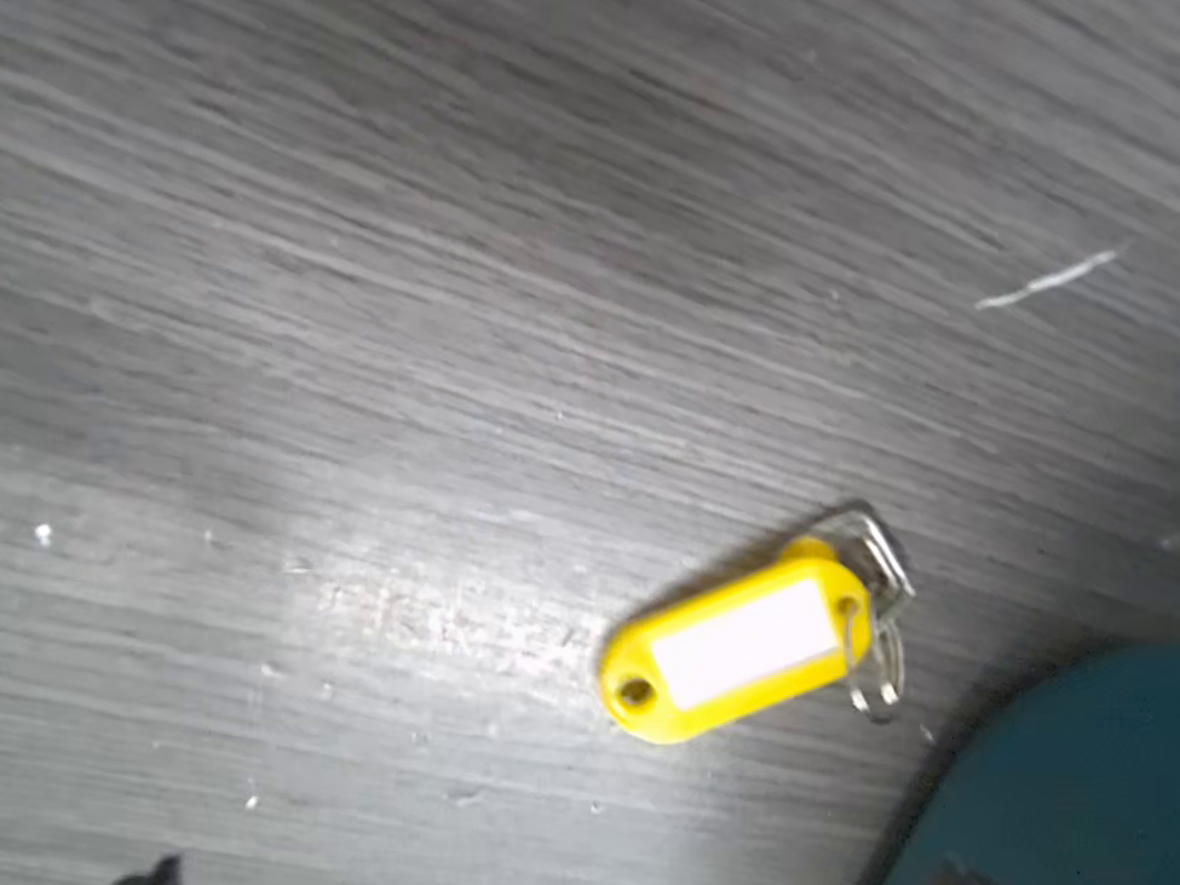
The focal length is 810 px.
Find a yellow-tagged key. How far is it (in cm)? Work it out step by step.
Pixel: (743, 645)
Edge pixels: (636, 735), (911, 590)
Size in pixels = sqrt((911 - 636)**2 + (735 - 590)**2) = 311 px
Physical size ~ 5.6 cm
Depth = focal length * physical size / size in pixels = 810 * 5.6 / 311 = 14.6 cm
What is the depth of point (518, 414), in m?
0.125
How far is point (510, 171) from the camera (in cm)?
11.1
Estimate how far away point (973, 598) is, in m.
0.152
